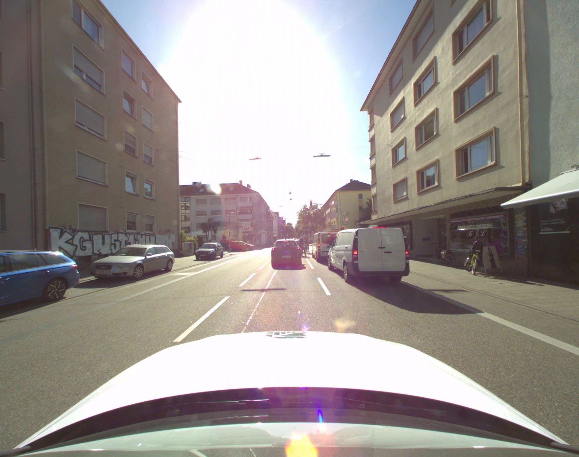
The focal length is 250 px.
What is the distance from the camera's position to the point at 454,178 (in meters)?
12.4

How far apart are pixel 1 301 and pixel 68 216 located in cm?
819

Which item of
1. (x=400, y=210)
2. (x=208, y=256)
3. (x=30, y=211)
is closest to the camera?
(x=30, y=211)

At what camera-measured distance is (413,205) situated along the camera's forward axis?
16360mm

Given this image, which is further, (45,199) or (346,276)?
(45,199)

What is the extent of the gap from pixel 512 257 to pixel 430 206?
14.0 ft

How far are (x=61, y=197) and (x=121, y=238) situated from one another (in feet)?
15.0

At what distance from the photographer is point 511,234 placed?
357 inches

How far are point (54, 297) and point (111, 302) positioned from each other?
6.67ft

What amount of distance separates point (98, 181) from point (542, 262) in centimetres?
2065

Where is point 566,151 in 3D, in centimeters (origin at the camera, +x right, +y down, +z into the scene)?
(796, -218, 739)

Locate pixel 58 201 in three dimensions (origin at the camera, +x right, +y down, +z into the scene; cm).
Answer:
(-1113, -129, 1156)

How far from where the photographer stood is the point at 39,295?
6.38 m

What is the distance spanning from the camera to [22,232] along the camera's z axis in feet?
32.3

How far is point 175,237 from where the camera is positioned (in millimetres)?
23160

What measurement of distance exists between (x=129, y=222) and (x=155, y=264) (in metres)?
8.37

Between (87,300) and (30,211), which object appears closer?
(87,300)

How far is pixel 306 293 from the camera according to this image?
6.71m

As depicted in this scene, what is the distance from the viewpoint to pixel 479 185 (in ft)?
35.1

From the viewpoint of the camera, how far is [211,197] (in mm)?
57083

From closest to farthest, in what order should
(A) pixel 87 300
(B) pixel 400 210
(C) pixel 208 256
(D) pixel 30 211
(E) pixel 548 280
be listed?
(A) pixel 87 300 → (E) pixel 548 280 → (D) pixel 30 211 → (B) pixel 400 210 → (C) pixel 208 256

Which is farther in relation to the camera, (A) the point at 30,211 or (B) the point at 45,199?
(B) the point at 45,199

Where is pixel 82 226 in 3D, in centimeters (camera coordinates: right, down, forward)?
(-1119, -10, 1296)
